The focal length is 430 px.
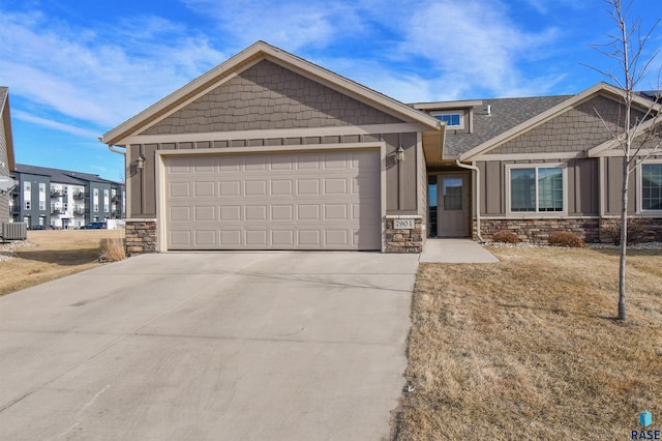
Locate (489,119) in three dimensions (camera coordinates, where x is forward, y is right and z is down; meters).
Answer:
(16.52, 6.13, -3.89)

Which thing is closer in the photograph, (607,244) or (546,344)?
(546,344)

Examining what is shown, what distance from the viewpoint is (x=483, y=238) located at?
13.5 metres

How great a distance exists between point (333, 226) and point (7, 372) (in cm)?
671

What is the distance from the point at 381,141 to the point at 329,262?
3042 millimetres

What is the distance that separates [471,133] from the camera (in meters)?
15.7

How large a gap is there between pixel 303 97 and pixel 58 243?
630 inches

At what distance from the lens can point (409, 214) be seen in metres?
9.45

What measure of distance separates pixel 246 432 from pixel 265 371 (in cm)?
94

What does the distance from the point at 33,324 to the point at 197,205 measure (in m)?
5.36

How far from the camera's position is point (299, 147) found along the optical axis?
9.86 meters

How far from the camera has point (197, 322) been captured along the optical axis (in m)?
5.22

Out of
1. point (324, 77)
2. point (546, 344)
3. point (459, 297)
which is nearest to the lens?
point (546, 344)

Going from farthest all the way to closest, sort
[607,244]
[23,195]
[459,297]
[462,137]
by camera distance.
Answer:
[23,195] > [462,137] > [607,244] > [459,297]

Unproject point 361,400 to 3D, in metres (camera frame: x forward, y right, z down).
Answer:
(3.38, 0.24, 1.42)

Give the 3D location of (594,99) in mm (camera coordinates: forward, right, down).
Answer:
(13047, 8031, -3676)

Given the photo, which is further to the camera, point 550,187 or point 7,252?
point 7,252

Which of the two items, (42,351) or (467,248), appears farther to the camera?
(467,248)

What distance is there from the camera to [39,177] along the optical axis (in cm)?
6706

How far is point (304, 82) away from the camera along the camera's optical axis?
9.95 m

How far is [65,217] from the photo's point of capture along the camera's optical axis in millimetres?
73625

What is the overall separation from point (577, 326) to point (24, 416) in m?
5.29

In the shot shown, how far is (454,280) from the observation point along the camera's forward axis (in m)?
6.73
